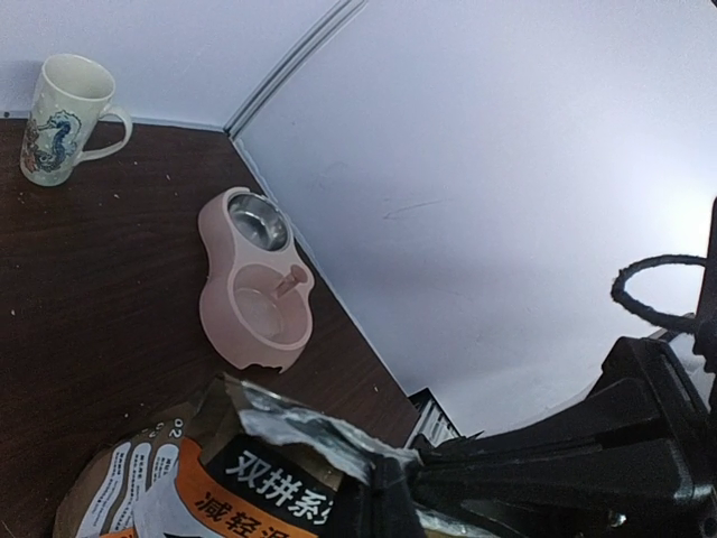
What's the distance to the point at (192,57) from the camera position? 52 cm
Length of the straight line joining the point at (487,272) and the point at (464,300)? 7 cm
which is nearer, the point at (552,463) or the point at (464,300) The point at (552,463)
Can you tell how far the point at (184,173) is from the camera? 56 cm
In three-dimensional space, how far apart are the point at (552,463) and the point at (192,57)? 70 cm
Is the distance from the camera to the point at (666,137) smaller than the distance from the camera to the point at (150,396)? No
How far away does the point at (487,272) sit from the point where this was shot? 64 cm
